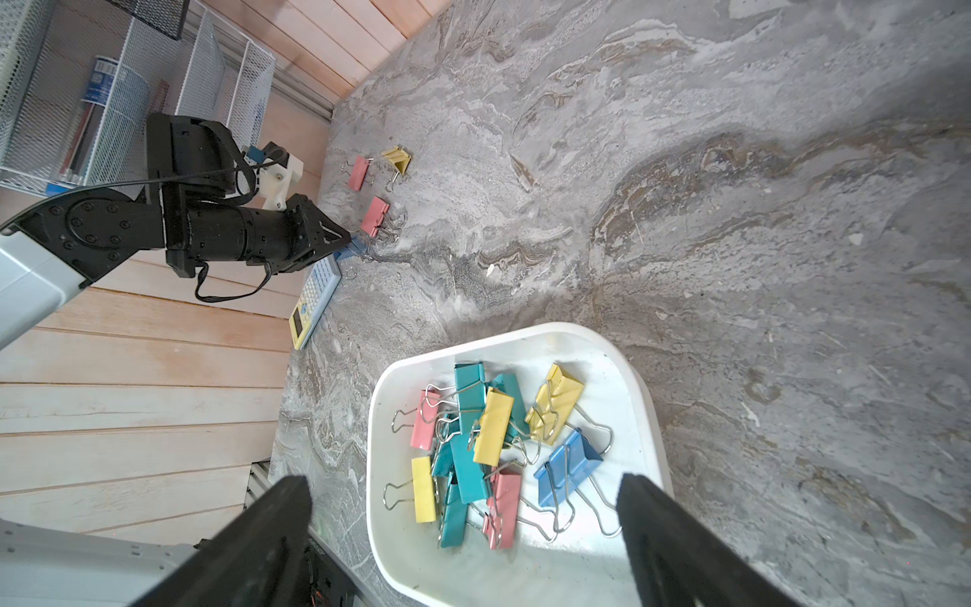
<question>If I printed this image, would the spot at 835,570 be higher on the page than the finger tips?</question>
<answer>No.</answer>
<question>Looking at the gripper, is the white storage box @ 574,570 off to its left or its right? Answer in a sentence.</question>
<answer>Relative to the gripper, the white storage box is on the right.</answer>
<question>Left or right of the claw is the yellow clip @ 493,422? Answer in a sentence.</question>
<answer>To grasp the yellow clip @ 493,422, the jaws have to slide right.</answer>
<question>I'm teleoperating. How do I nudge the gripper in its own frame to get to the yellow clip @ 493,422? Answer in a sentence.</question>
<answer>Measured from the fingertips in the tool frame, the yellow clip @ 493,422 lies 20 mm right, 109 mm down and 132 mm forward.</answer>
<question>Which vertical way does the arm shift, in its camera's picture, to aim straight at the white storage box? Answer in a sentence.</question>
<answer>Seen from the hand camera, aiming at the white storage box calls for a shift down.</answer>
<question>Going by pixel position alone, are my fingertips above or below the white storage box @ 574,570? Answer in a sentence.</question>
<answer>The fingertips appear above the white storage box @ 574,570 in the picture.</answer>
